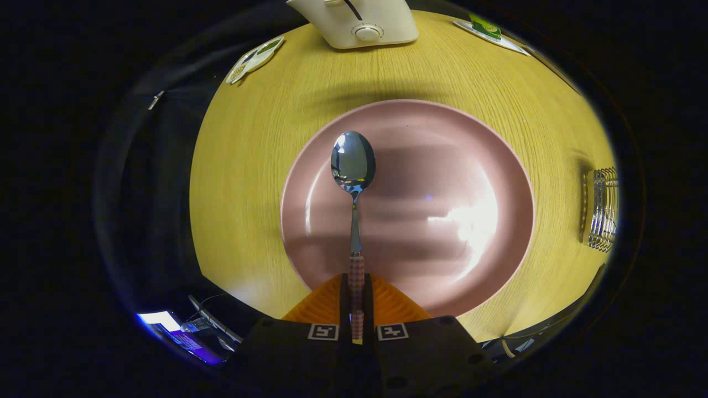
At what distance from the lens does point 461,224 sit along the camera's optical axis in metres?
0.131

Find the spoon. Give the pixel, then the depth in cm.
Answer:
(354, 166), 14.8 cm

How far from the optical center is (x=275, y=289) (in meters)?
0.207

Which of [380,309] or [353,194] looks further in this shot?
[353,194]

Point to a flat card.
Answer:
(514, 47)

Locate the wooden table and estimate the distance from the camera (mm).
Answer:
[249, 166], 208 mm

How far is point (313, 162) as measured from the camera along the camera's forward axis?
15.4 cm

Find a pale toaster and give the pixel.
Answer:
(359, 25)

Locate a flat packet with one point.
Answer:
[254, 58]

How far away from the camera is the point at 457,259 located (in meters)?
0.132

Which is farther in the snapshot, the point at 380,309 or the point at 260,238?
the point at 260,238

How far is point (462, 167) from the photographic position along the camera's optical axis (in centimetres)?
12.8

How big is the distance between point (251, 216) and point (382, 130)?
0.647ft

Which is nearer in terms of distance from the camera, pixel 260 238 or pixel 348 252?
pixel 348 252

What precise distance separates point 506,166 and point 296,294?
0.272m

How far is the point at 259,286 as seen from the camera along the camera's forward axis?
0.218 meters

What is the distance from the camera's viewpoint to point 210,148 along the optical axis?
25.2 centimetres

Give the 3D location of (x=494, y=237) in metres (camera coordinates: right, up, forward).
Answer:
(0.114, -0.030, 0.119)

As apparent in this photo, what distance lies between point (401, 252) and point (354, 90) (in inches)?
7.73

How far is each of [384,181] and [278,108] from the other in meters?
0.187

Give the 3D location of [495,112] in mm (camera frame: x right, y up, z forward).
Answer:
(136, 107, 115)

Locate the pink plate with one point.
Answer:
(498, 166)

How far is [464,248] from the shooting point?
0.130 metres
